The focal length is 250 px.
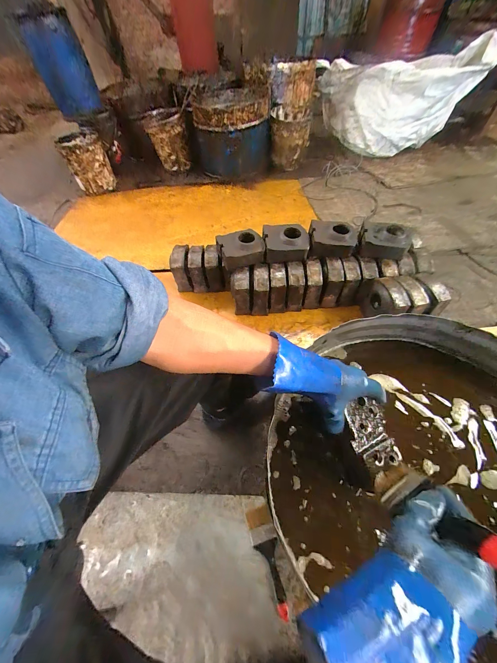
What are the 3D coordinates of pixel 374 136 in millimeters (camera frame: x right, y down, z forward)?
(949, -1467, 1858)

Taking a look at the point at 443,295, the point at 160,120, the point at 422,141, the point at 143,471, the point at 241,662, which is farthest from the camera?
the point at 422,141

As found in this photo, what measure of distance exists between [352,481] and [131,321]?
1.497 ft

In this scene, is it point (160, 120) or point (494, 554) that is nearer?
point (494, 554)

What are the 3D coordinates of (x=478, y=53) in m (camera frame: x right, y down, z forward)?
(1.346, -1.622, 1.447)

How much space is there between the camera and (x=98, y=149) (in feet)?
6.176

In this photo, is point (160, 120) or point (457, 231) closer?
point (457, 231)

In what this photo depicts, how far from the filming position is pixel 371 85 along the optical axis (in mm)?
1702

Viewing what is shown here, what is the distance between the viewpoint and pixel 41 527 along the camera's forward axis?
195 millimetres

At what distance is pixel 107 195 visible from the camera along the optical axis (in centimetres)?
200.2

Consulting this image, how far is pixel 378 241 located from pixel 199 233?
1035 millimetres

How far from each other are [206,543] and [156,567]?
0.424 ft

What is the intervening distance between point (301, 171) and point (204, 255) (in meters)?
1.367

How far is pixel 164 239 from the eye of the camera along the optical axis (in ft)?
5.143

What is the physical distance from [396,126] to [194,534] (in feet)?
8.440

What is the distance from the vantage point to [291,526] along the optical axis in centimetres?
42.3

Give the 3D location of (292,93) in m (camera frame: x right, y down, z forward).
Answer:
(0.303, -1.628, 1.696)

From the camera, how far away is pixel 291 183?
1.790m

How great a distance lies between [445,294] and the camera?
3.025 ft

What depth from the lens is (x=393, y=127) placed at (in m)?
1.775

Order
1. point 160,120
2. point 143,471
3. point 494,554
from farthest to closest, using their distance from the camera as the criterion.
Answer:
point 160,120 > point 143,471 > point 494,554

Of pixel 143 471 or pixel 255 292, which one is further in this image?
pixel 255 292

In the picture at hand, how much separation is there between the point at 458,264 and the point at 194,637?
5.793ft
